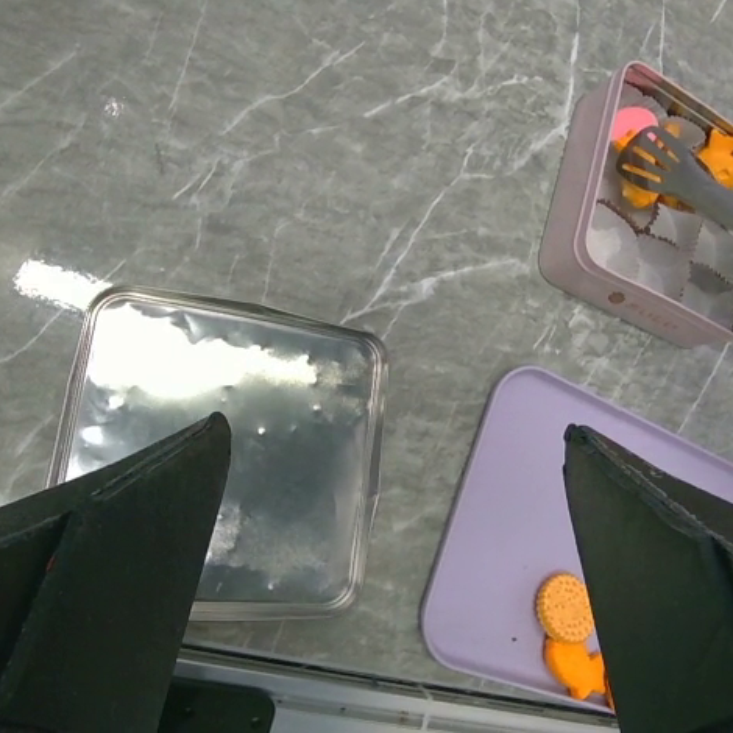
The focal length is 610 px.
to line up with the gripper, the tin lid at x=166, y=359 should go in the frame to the right.
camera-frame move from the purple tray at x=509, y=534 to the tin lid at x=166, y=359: 21.8 cm to the left, 12.7 cm up and 8.0 cm back
